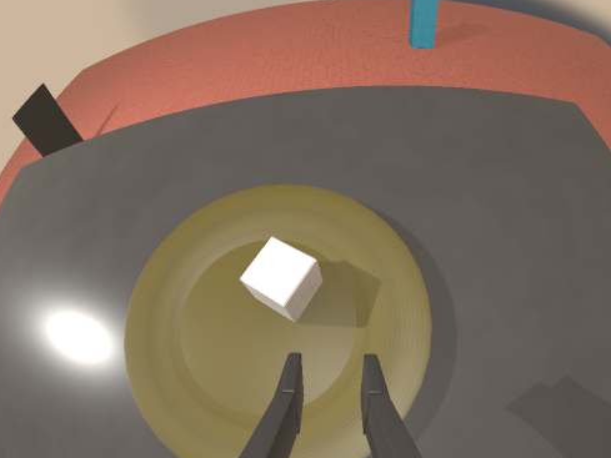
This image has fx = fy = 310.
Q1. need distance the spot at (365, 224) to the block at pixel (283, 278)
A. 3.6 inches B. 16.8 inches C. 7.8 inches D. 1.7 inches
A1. A

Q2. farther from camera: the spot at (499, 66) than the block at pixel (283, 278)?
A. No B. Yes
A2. B

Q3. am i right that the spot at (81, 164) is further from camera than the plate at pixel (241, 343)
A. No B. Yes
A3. B

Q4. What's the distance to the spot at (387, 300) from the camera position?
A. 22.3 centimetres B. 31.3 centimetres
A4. A

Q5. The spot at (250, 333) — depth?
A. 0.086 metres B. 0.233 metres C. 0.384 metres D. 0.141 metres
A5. B

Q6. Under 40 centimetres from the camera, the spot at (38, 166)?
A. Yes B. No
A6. B

